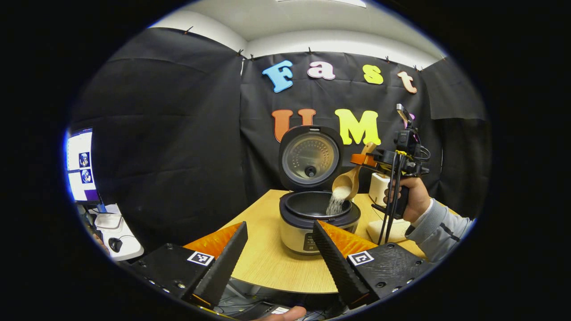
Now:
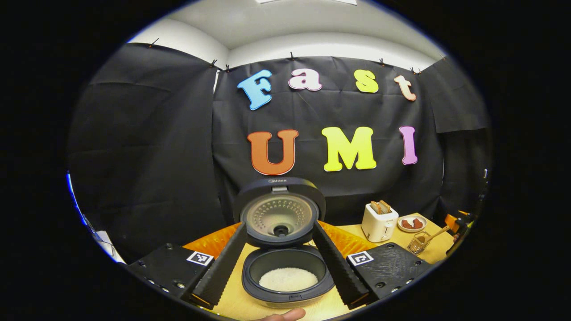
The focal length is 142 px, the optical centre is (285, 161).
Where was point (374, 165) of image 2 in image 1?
[378, 142]
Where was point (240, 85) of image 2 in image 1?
[264, 72]
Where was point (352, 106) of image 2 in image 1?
[360, 94]
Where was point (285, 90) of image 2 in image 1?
[304, 78]
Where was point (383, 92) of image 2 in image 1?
[387, 84]
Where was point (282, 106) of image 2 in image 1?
[302, 91]
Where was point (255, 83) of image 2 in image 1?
[279, 70]
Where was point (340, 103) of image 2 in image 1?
[350, 90]
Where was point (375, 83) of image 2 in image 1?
[380, 76]
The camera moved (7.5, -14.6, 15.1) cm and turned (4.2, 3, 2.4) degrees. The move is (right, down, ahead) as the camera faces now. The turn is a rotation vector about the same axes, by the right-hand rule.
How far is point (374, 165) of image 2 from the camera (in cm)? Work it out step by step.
In image 1: (378, 142)
Lens distortion: too large to triangulate
Depth ≈ 79.2 cm
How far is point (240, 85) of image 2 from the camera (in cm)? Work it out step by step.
In image 1: (264, 72)
Lens distortion: too large to triangulate
Depth ≈ 90.0 cm
